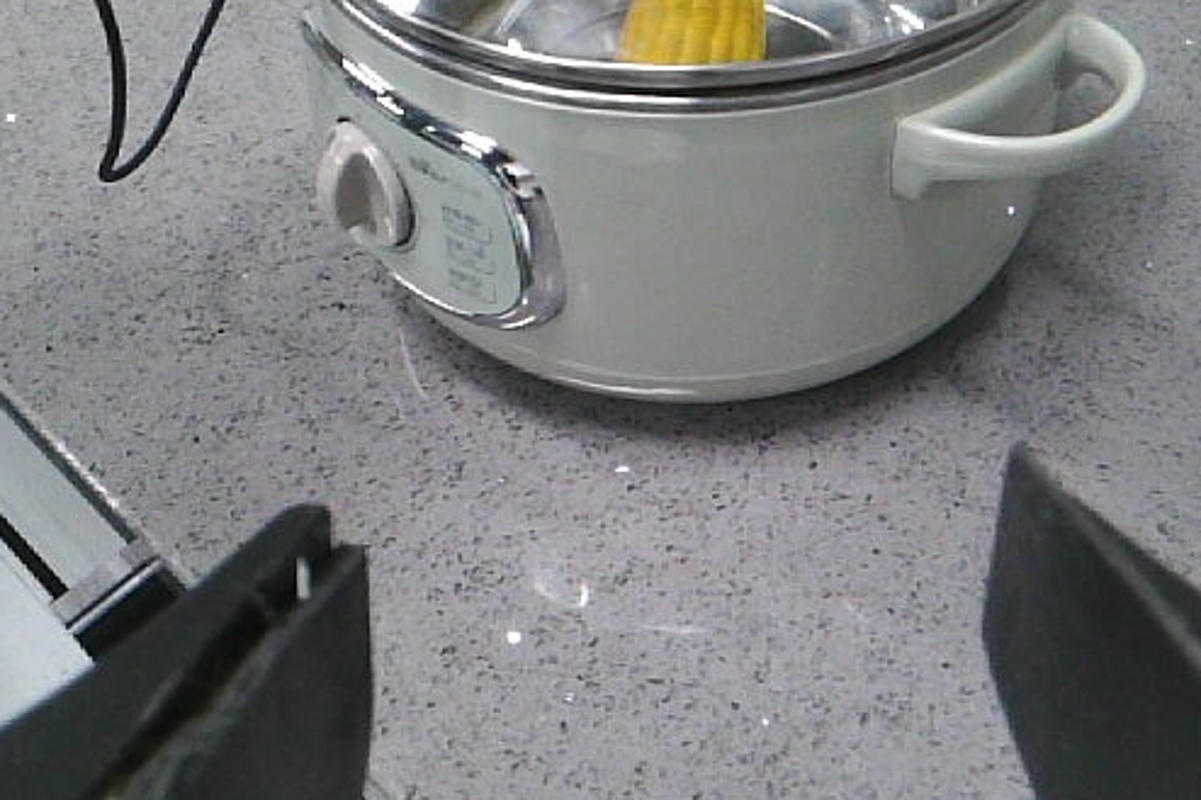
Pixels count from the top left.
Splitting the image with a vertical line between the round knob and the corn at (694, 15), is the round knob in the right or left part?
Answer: left
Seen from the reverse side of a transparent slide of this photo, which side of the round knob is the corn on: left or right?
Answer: left
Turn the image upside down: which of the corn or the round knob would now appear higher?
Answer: the round knob
